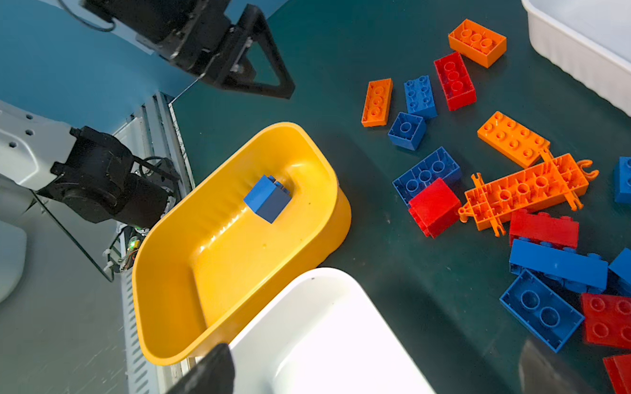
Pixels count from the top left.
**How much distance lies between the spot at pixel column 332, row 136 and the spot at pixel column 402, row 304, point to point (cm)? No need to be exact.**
Just about 23 centimetres.

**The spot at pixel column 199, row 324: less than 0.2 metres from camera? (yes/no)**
no

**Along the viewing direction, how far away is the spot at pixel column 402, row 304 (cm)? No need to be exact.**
Estimated at 30 centimetres.

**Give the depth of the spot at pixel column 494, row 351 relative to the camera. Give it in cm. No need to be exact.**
I'd estimate 24 centimetres.

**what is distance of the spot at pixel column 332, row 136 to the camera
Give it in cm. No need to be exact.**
Somewhere near 43 centimetres.

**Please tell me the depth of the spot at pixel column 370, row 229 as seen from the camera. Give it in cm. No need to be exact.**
34 centimetres or so.

